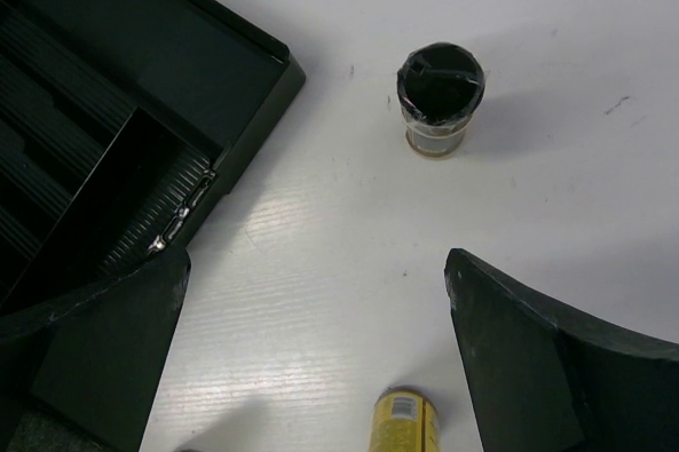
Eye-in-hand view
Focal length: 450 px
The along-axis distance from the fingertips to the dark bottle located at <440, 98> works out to 0.09 metres.
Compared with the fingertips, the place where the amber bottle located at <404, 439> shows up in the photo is lower.
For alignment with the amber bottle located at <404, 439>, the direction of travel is right.
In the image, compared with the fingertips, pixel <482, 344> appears lower.
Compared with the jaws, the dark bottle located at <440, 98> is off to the right.
